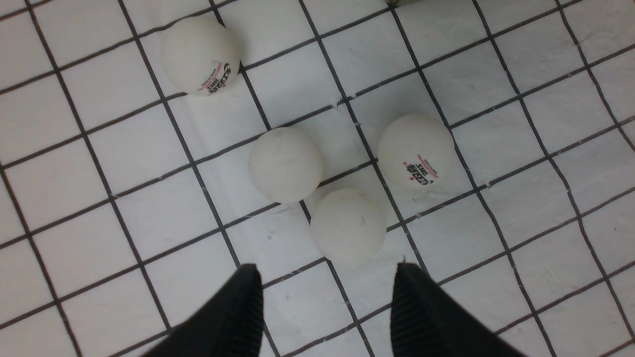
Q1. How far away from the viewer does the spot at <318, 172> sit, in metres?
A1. approximately 0.231 metres

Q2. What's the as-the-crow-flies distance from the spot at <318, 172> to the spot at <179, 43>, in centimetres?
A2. approximately 9.5 centimetres

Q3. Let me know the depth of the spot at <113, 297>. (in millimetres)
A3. approximately 242 millimetres

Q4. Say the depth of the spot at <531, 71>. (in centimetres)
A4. approximately 27.2 centimetres

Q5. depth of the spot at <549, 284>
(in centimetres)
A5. approximately 26.2 centimetres

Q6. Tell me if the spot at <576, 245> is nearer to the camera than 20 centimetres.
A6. no

